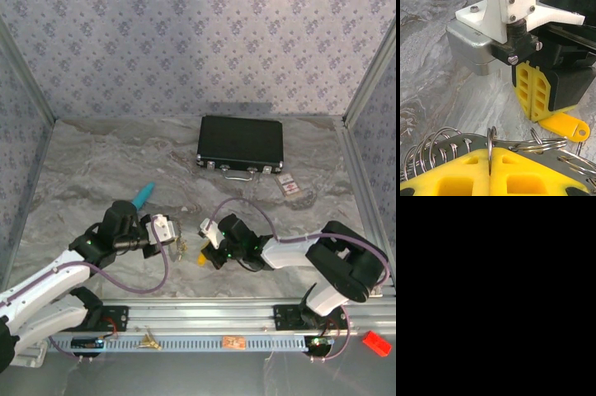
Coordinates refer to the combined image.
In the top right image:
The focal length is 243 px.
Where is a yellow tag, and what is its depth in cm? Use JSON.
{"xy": [565, 125], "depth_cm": 21.9}
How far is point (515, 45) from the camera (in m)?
0.135
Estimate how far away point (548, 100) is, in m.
0.194
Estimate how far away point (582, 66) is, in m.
0.197
